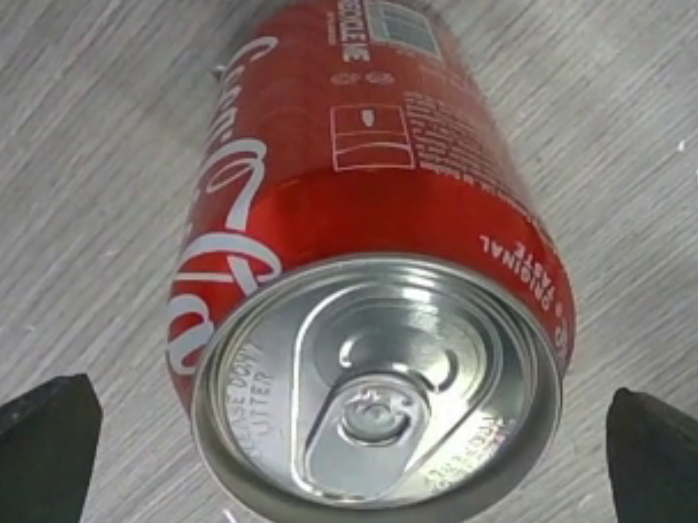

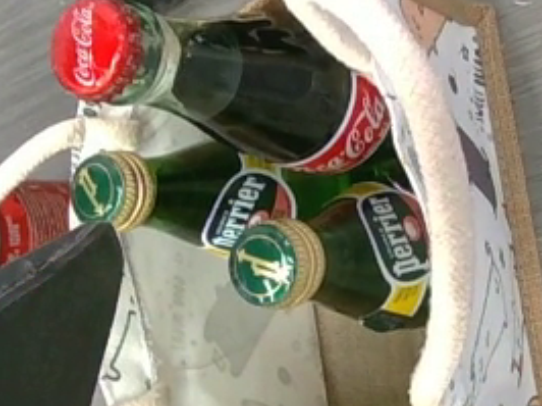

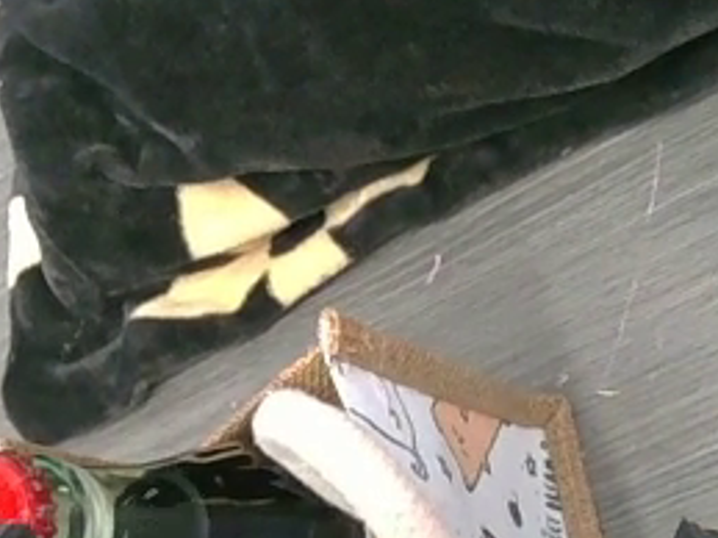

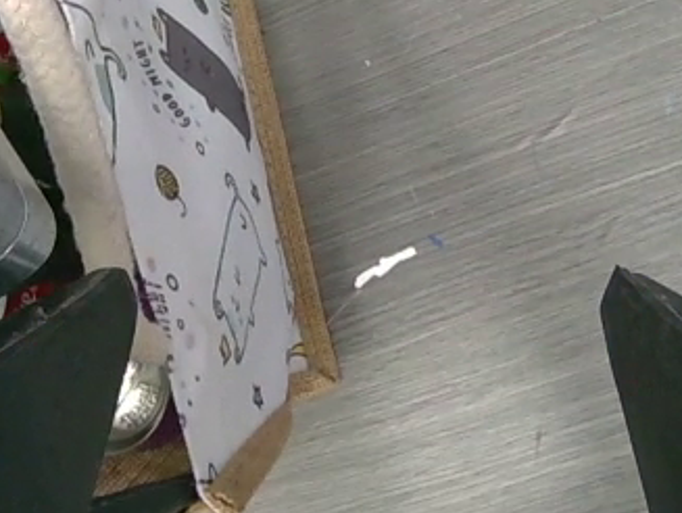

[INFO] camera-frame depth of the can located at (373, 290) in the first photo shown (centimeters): 12
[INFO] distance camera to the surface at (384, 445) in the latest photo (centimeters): 37
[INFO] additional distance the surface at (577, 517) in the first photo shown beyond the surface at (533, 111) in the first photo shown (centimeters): 8
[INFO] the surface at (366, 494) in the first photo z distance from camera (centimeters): 14
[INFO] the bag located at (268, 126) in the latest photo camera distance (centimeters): 37
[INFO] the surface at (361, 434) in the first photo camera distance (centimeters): 13
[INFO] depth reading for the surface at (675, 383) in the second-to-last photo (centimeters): 38
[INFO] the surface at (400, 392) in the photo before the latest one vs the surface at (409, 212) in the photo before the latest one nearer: surface at (400, 392) in the photo before the latest one
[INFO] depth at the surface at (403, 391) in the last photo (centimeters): 37
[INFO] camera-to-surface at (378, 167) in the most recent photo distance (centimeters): 37
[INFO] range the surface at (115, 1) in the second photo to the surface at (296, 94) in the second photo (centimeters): 8
